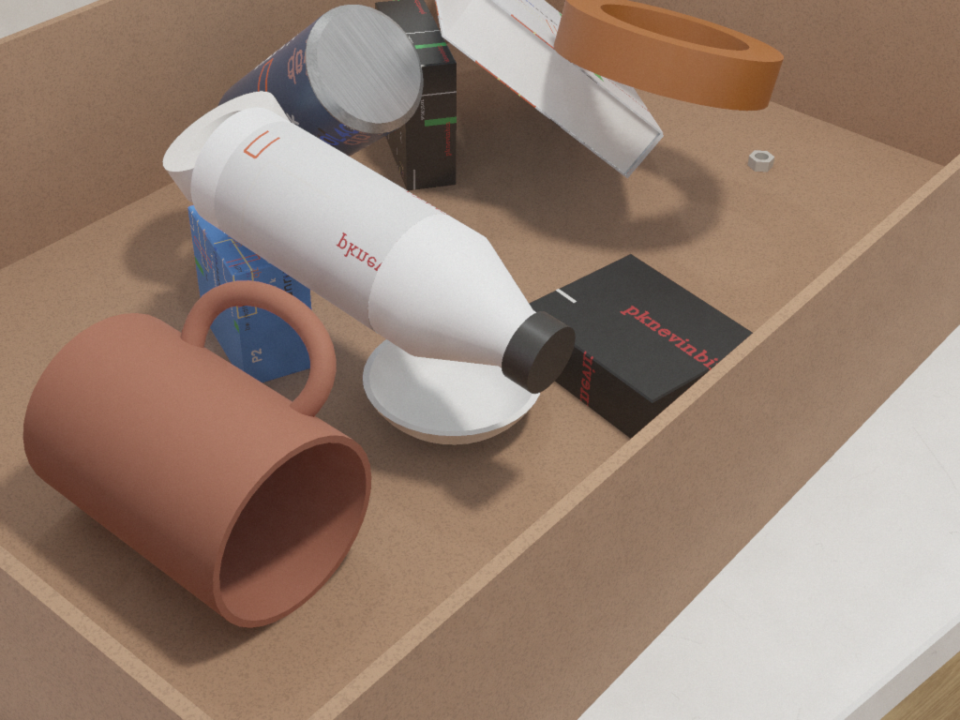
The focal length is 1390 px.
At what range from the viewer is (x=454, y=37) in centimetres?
68.5

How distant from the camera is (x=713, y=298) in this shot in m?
0.710

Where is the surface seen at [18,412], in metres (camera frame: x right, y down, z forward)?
(-0.210, 0.024, 0.633)

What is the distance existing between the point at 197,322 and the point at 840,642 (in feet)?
0.928

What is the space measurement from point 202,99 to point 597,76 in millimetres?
225

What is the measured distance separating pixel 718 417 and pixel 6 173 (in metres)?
0.399

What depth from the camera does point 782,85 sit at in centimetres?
86.2

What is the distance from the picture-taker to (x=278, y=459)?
494mm

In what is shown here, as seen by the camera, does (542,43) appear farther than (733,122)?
No

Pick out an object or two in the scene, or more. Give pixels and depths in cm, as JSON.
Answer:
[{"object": "can", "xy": [342, 78], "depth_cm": 67.5}, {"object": "bottle", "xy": [373, 249], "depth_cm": 54.9}]

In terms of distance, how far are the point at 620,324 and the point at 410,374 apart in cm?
10.0

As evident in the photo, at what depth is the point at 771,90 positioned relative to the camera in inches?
26.51

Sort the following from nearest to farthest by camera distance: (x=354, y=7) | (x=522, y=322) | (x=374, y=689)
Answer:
(x=374, y=689), (x=522, y=322), (x=354, y=7)

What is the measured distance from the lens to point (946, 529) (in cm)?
58.9

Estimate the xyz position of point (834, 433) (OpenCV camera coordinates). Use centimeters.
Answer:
(15.6, 3.2, 61.1)

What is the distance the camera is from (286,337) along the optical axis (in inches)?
25.29

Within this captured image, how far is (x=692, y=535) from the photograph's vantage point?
522mm
